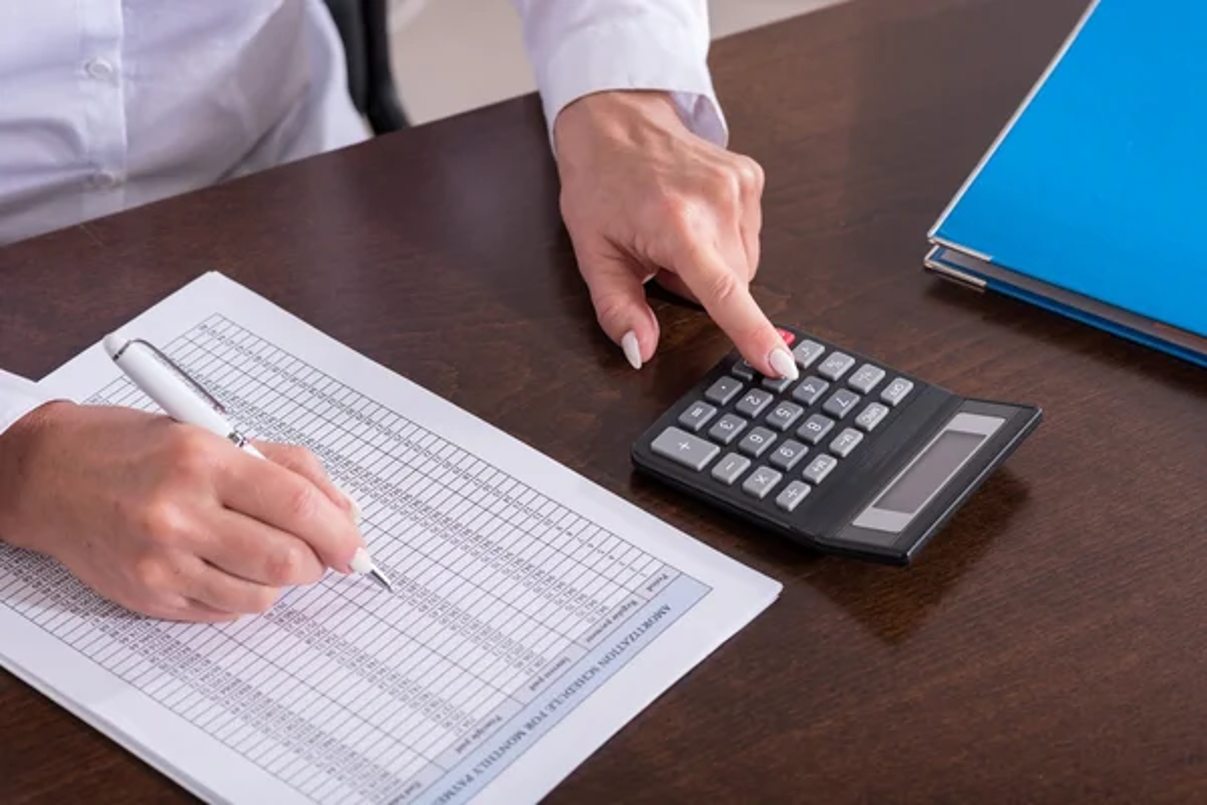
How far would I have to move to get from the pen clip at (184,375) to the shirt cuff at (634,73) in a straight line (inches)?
11.0 inches
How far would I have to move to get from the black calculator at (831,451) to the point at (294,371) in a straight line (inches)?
8.8 inches
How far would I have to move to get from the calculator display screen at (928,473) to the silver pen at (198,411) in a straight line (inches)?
10.7 inches
